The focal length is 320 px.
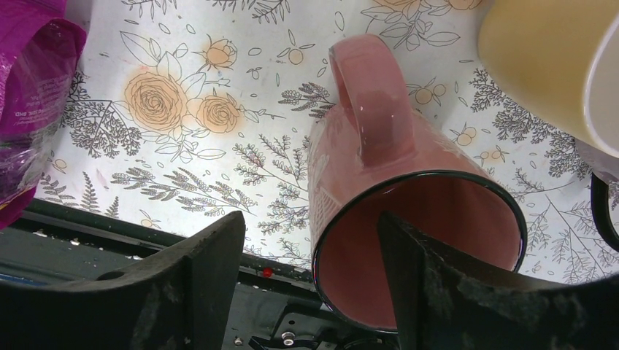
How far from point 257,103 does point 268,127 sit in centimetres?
1.8

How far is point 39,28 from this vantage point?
0.14 m

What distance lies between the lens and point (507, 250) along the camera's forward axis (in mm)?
121

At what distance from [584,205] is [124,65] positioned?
1.195 ft

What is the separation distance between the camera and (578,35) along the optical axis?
111 millimetres

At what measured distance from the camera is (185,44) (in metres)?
0.19

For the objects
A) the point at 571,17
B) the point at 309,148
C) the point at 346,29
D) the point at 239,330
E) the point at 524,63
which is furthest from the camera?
the point at 239,330

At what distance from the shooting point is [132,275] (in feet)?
0.24

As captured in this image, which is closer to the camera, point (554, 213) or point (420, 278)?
point (420, 278)

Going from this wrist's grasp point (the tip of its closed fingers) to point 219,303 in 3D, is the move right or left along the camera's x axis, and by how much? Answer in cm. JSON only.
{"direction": "left", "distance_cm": 3.2}

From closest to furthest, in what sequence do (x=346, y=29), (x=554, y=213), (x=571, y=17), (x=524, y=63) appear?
(x=571, y=17) → (x=524, y=63) → (x=346, y=29) → (x=554, y=213)

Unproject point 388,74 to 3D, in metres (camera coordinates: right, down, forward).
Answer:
(0.024, -0.032, 0.098)

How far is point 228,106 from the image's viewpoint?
8.34 inches

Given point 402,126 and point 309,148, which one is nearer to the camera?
point 402,126

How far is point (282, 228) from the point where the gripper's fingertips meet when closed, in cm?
11.8

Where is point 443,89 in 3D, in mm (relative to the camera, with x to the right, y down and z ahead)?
(88, -60, 211)

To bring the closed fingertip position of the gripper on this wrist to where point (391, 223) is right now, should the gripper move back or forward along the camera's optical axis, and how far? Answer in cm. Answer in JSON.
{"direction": "back", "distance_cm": 2.4}

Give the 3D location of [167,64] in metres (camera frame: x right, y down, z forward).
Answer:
(-0.091, -0.072, 0.198)

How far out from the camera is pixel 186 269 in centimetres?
8.3

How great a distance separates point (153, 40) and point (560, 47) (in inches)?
8.16

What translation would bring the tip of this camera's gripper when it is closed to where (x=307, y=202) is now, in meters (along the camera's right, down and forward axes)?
(-0.003, 0.000, 0.101)

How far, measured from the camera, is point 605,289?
3.8cm

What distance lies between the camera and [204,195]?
0.805 ft

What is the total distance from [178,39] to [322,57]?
0.09 m

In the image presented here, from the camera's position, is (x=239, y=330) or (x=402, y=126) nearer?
(x=402, y=126)

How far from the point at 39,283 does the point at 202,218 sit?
0.17 metres

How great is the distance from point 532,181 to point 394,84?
215 mm
